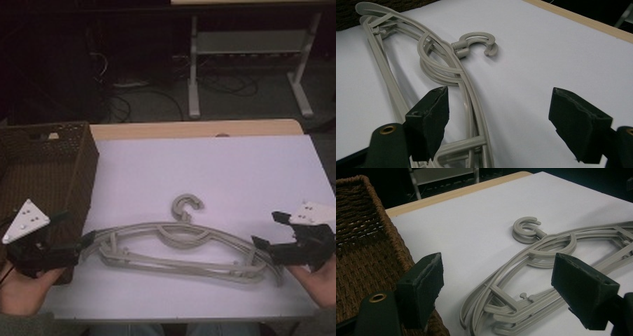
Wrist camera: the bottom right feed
Between the basket wall at (x=367, y=255) and point (x=451, y=180), what's closest to the camera?
The basket wall at (x=367, y=255), by the look of it.
Depth ordering question: point (x=389, y=179) in front of point (x=458, y=199) relative to the camera? (Y/N)
N
What's the depth of point (x=491, y=255) in this frame?
I'd estimate 31.0 centimeters.
Camera distance of point (x=426, y=181)?
Its depth is about 157.8 centimeters.
